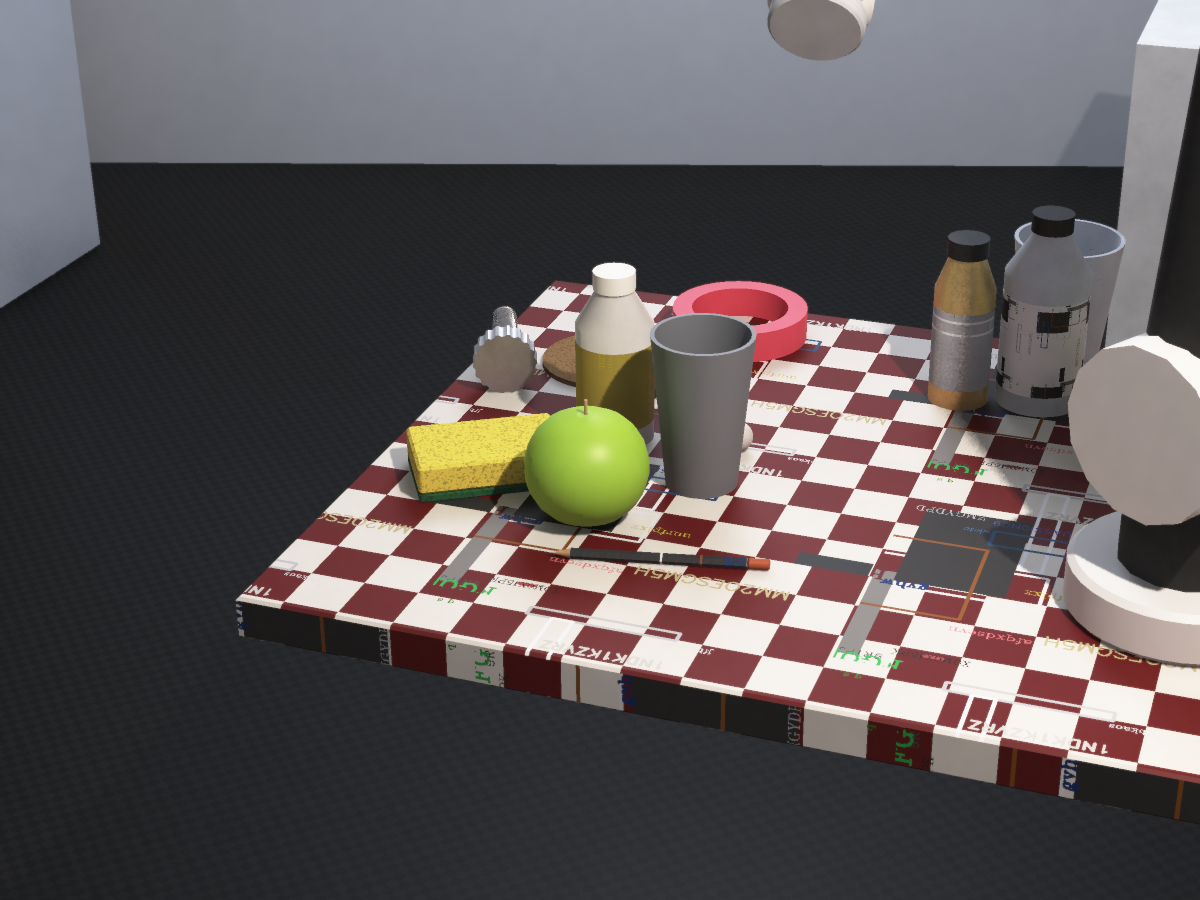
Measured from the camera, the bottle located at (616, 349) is 1.5 m away.
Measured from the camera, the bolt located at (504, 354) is 1.6 m away.
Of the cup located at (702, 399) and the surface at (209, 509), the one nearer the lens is the cup located at (702, 399).
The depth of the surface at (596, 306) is 1.5 m.
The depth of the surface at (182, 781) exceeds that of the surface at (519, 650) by 1.0 m.
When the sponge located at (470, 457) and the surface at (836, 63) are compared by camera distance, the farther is the surface at (836, 63).
